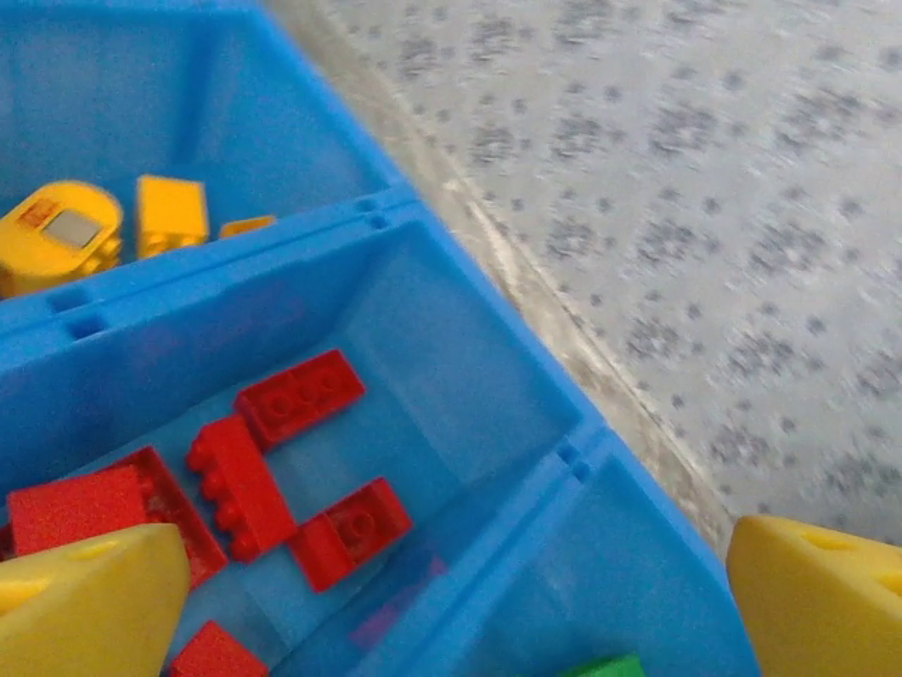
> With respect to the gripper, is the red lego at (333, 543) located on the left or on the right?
Going by the photo, left.
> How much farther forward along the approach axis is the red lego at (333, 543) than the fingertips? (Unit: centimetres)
About 12.9cm.
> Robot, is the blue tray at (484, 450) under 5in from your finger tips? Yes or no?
no
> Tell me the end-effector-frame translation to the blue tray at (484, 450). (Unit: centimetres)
It's 1.8cm to the right, 12.1cm down and 19.0cm forward in the gripper's frame.
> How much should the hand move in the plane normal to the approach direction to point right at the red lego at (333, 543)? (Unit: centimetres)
In the gripper's frame, pointing the fingers straight at the red lego at (333, 543) calls for a shift of 5.8cm to the left and 13.1cm down.
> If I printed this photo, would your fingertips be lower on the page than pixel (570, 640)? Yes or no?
No.
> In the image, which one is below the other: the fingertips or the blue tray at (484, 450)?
The fingertips appear below the blue tray at (484, 450) in the image.
